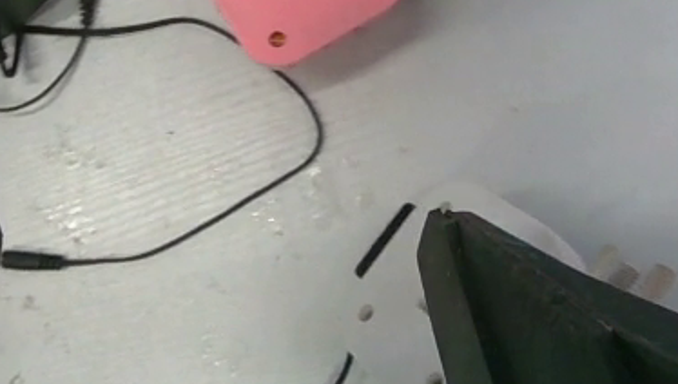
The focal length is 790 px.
1. How far is the spot at pixel (343,379) from me, looking through this camera? (Unit: inches) Leave out the unit.
12.4
2. is the camera less than 2 inches away from the spot at pixel (541,276)
Yes or no?
no
3. depth from camera for the spot at pixel (463,359)
(Unit: inches) Leave out the unit.
5.2
4. Is the spot at pixel (430,343) more in the foreground than the spot at pixel (296,200)? Yes or no?
yes
5. Compared with the spot at pixel (454,134), is the spot at pixel (639,332) farther from the camera? Yes or no?
no
